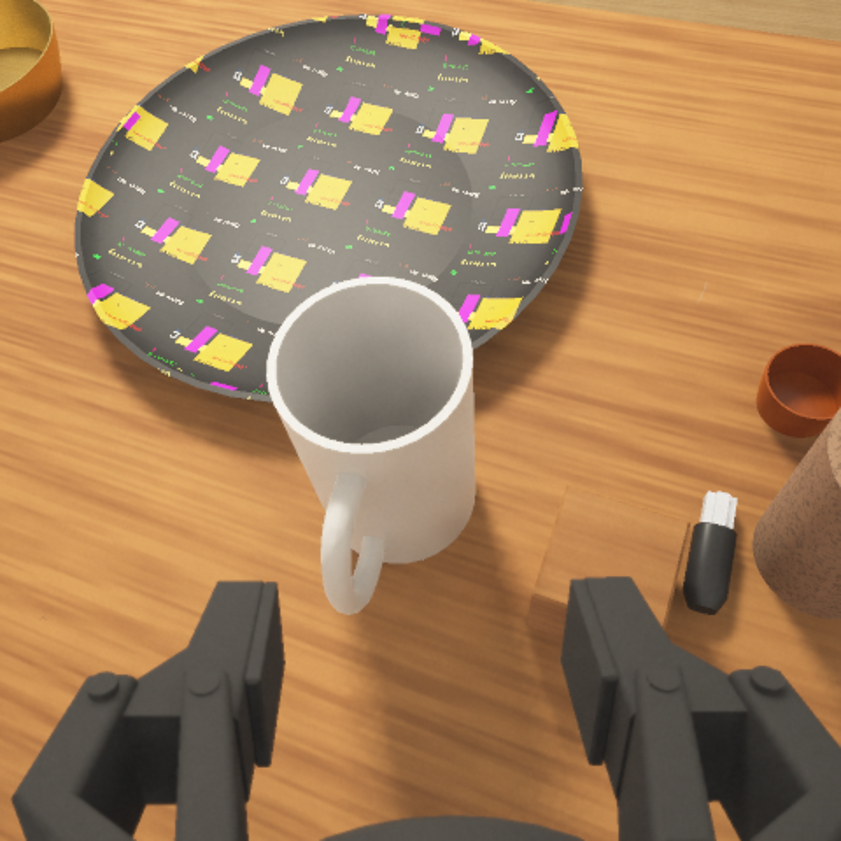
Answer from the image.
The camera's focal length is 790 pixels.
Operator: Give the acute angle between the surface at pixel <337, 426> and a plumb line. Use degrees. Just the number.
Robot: 0
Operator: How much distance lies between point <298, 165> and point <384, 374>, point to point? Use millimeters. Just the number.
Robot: 189
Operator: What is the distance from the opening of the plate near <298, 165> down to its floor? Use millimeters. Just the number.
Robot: 21
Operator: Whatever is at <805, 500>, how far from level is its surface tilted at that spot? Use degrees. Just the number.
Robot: 88
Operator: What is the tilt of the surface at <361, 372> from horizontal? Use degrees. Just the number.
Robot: 90
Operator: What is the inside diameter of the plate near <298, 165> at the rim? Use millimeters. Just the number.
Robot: 265
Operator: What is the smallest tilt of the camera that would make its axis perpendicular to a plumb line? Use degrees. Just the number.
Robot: 62
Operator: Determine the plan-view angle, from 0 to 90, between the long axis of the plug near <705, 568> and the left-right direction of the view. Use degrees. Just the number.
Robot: 72
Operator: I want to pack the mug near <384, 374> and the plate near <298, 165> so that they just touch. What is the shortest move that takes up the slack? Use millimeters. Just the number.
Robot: 6
